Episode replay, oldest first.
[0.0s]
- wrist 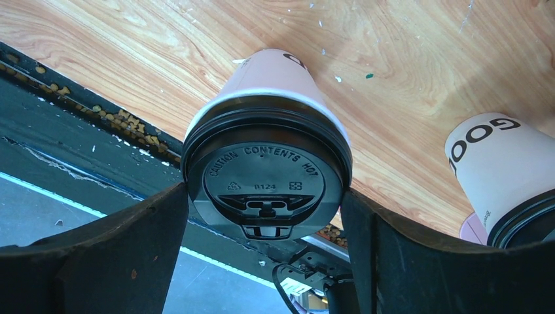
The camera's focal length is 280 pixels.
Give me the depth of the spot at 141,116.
Around 0.258 m

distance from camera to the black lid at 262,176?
Around 0.127 m

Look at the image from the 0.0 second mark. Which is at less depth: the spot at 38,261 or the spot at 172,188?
The spot at 38,261

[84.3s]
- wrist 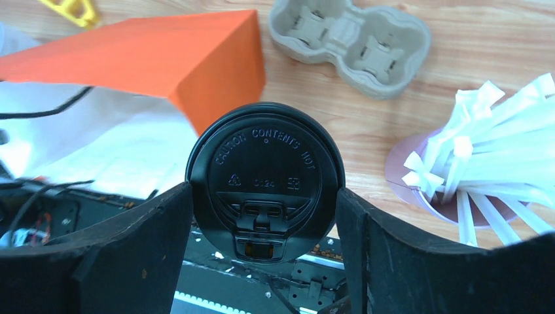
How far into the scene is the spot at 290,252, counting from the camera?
Around 0.149 m

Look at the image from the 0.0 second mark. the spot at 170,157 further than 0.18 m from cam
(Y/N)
Y

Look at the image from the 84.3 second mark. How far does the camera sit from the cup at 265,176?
Around 0.142 m

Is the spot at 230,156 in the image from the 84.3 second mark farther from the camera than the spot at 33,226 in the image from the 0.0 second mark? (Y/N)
N

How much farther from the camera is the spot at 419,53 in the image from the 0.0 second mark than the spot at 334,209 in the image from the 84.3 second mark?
0.074 m

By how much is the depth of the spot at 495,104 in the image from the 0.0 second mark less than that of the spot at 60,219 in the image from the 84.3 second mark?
0.282 m

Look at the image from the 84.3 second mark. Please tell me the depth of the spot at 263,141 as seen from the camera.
Around 0.137 m

